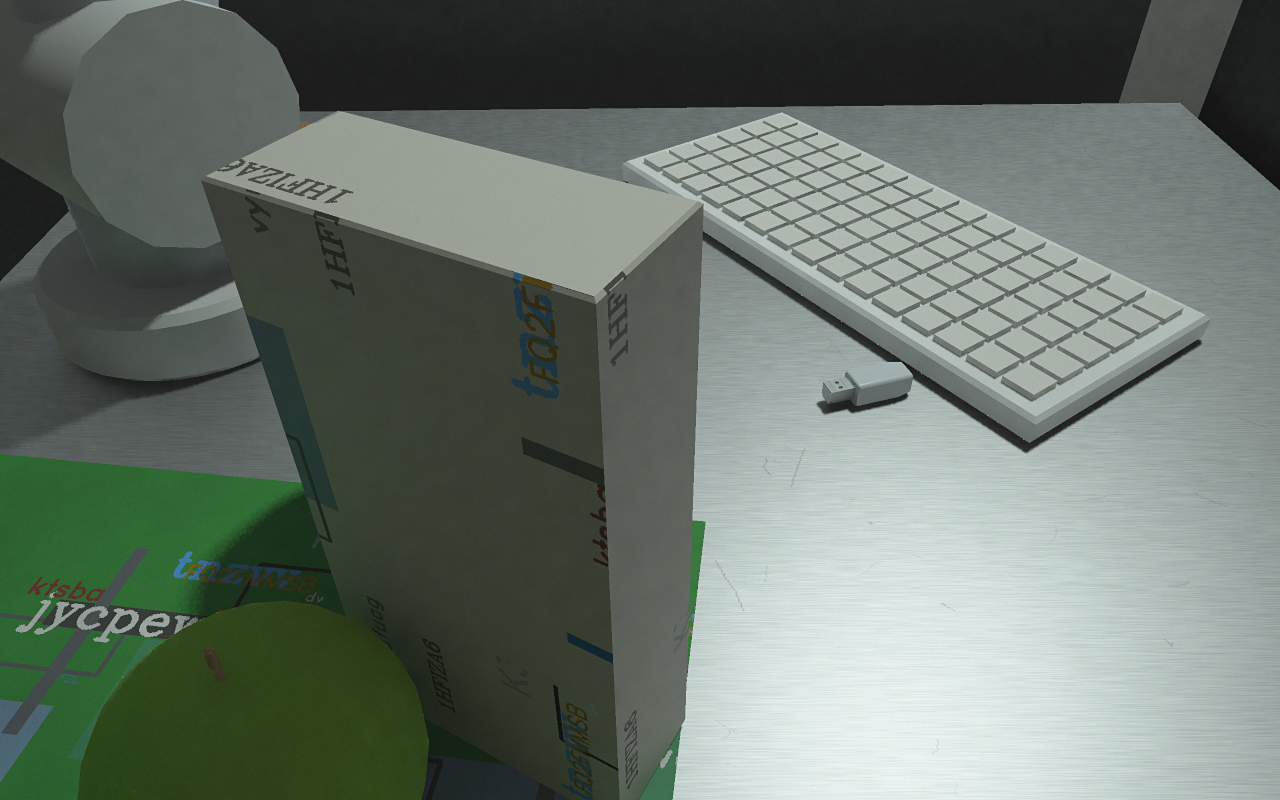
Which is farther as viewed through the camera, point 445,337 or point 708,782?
point 708,782

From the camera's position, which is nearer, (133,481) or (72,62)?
(72,62)

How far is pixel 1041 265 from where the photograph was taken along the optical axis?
0.47 m

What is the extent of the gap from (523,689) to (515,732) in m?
0.03

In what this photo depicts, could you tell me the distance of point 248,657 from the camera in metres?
0.22

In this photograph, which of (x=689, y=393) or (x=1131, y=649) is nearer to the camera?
(x=689, y=393)

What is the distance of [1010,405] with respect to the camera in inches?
15.52

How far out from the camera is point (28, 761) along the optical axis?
286 mm

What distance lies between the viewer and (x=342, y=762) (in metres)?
0.22

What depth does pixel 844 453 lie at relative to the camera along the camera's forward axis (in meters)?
0.39

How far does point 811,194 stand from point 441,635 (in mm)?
364

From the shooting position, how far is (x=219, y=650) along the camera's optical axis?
226 mm

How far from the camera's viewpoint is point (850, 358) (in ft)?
1.45

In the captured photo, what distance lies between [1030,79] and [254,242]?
73.7 cm

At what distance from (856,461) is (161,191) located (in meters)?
0.31

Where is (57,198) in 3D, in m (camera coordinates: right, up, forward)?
(-1.505, 0.521, 2.433)

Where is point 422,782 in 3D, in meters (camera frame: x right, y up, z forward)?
(-0.056, -0.099, 0.243)
